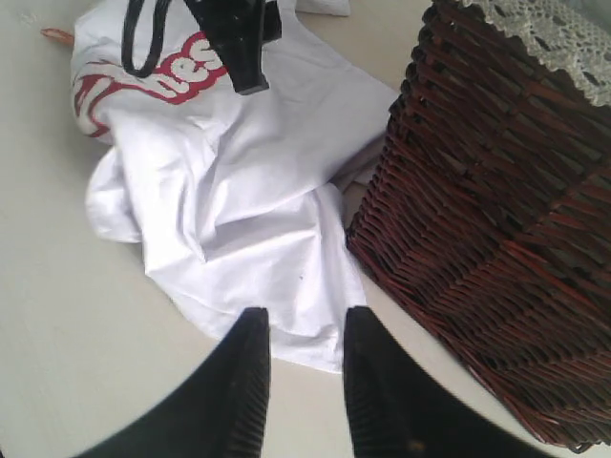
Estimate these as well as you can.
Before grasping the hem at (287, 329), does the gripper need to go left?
yes

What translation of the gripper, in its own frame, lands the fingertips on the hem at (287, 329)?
left 13 mm, then down 189 mm, then forward 280 mm

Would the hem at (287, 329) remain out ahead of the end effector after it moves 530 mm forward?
no

